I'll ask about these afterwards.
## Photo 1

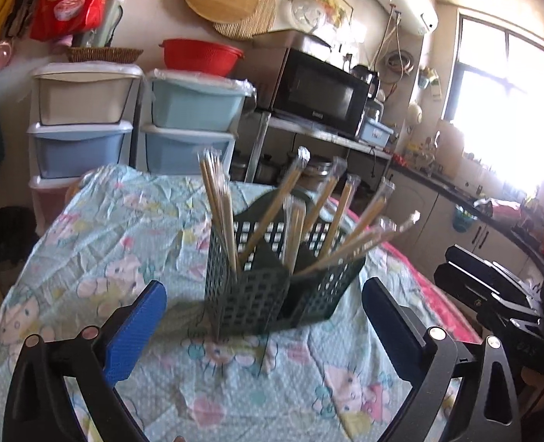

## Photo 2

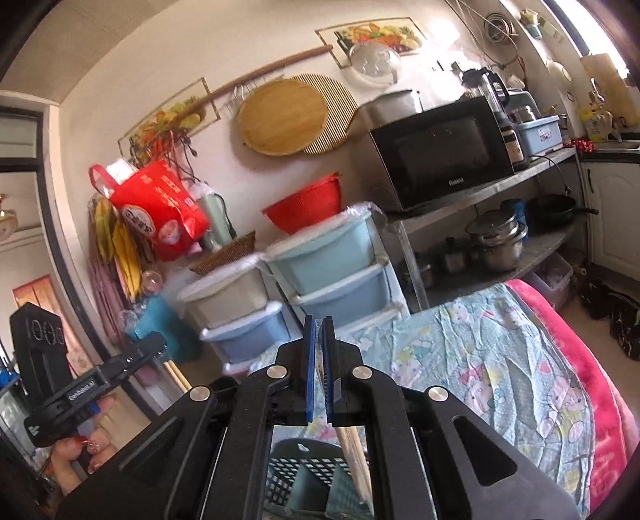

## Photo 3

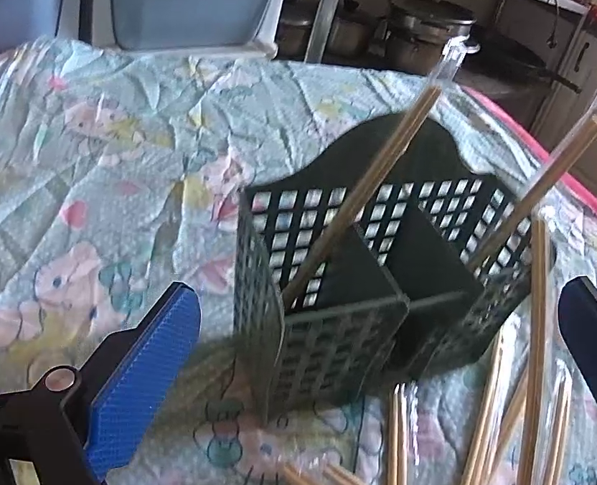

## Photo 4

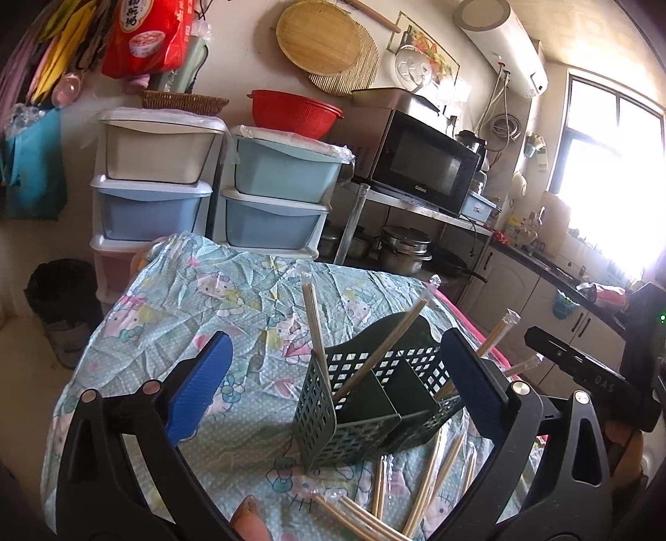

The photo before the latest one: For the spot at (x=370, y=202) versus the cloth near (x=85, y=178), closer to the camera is the spot at (x=370, y=202).
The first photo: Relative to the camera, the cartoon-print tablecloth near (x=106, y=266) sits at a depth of 27.4 centimetres.
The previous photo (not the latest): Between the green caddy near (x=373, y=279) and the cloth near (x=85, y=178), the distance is 27.8 centimetres.
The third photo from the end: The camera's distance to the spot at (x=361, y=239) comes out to 70.4 centimetres.
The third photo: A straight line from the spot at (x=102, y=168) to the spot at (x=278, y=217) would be 22.6 centimetres long.
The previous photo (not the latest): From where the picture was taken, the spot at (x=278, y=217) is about 23.8 centimetres away.
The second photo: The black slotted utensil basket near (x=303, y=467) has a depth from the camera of 22.8 centimetres.
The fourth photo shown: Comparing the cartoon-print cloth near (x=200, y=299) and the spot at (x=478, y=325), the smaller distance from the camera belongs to the cartoon-print cloth near (x=200, y=299).
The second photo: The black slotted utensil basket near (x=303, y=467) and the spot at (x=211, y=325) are 67.9 centimetres apart.
